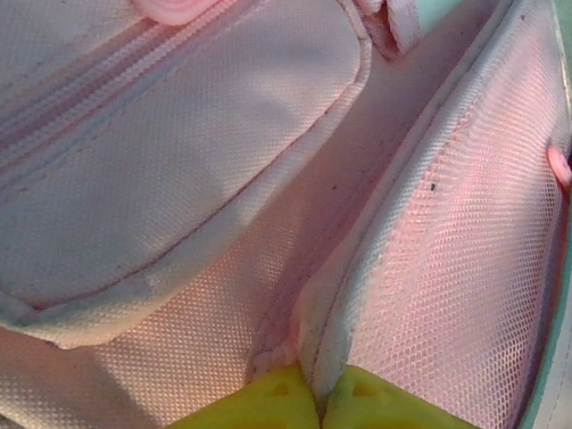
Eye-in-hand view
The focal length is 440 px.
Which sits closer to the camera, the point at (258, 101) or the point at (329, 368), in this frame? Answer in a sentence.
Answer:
That would be the point at (329, 368).
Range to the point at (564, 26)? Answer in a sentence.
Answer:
The depth is 44.8 centimetres.
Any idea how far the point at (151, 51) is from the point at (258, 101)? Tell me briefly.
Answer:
Roughly 2.8 centimetres.
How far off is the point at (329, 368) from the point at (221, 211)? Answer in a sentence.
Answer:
It comes to 4.6 centimetres.
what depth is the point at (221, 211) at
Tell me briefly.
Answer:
Estimated at 10.8 centimetres.
